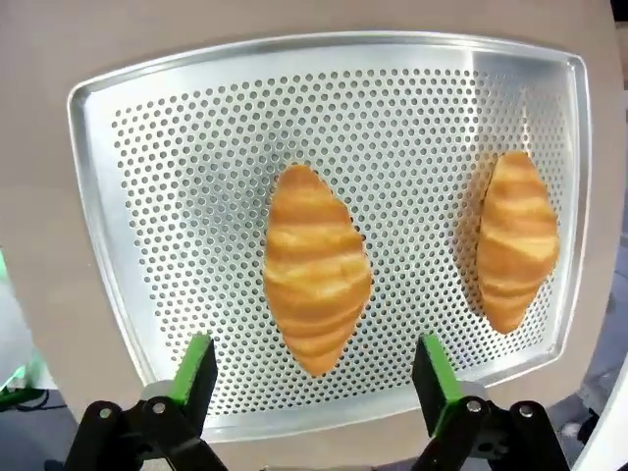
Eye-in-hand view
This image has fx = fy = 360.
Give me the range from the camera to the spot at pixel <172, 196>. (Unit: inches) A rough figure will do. It's 9in away.
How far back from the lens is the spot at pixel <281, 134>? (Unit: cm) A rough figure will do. I'd estimate 22cm.
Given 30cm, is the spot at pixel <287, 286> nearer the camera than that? yes
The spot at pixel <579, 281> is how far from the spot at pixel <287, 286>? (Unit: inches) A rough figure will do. approx 11in
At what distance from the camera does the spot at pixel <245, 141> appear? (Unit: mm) I'd estimate 219mm.
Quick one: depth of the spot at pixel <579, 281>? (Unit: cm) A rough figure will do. Its depth is about 28cm.
